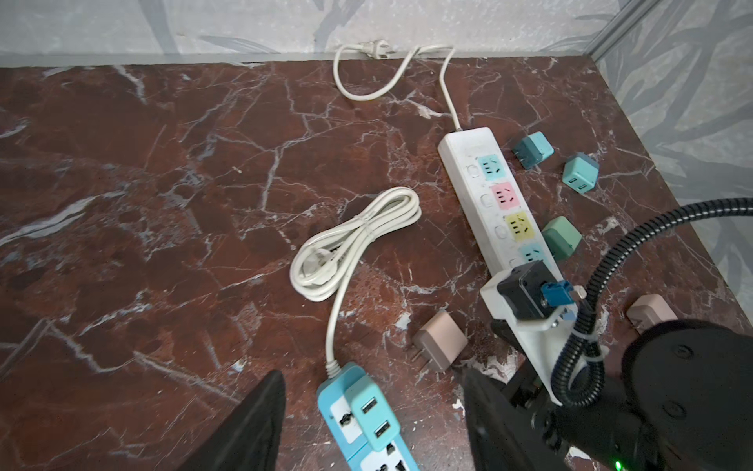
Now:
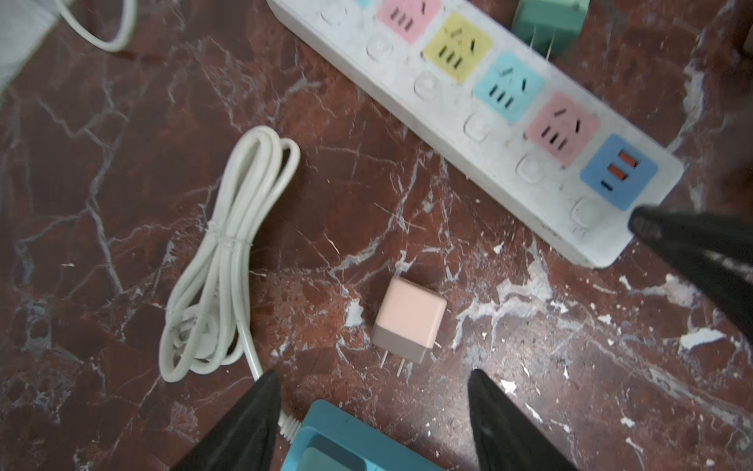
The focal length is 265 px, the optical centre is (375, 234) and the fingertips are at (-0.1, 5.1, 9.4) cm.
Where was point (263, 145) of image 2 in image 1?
[413, 199]
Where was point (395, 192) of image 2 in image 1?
[456, 269]
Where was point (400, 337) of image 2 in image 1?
[437, 346]
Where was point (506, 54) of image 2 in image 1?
[538, 244]
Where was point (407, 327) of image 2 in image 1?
[443, 343]
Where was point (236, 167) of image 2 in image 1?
[389, 198]
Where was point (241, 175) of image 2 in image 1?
[388, 203]
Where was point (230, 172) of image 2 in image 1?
[385, 198]
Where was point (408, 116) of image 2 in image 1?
[484, 239]
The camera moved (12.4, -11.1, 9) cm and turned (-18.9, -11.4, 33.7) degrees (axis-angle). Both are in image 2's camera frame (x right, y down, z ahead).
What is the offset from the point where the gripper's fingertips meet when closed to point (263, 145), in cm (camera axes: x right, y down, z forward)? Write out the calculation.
Same point in image 1: (413, 199)
Lens distortion: small
Without the rotation = (413, 199) rotated by (18.9, 11.4, -33.7) degrees = (416, 68)
Parallax in x = 416 - 263 = 153 px
Pixels from centre = 416 - 375 = 41 px
Depth = (focal length × move right - pixels from centre × move ahead) / parallax = (265 × 12.4 - 41 × 9) / 153 = (3286 - 369) / 153 = 2917 / 153 = 19.1 cm
Right of the camera ≈ -8.1 cm
Down from the camera ≈ -6.0 cm
From the fingertips = (right, down, depth) - fingertips = (-8.1, -6.0, 19.1) - (-0.1, 5.1, 9.4) = (-8.0, -11.1, 9.7) cm
Between the fingers? no
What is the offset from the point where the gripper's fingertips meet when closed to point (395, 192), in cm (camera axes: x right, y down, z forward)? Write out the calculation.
Same point in image 1: (456, 269)
Lens distortion: small
Without the rotation = (456, 269) rotated by (18.9, 11.4, -33.7) degrees = (500, 110)
Parallax in x = 500 - 395 = 105 px
Pixels from centre = 500 - 375 = 125 px
Depth = (focal length × move right - pixels from centre × move ahead) / parallax = (265 × 12.4 - 125 × 9) / 105 = (3286 - 1125) / 105 = 2161 / 105 = 20.6 cm
Right of the camera ≈ 1.6 cm
Down from the camera ≈ -3.0 cm
From the fingertips = (right, down, depth) - fingertips = (1.6, -3.0, 20.6) - (-0.1, 5.1, 9.4) = (1.7, -8.1, 11.2) cm
Between the fingers? no
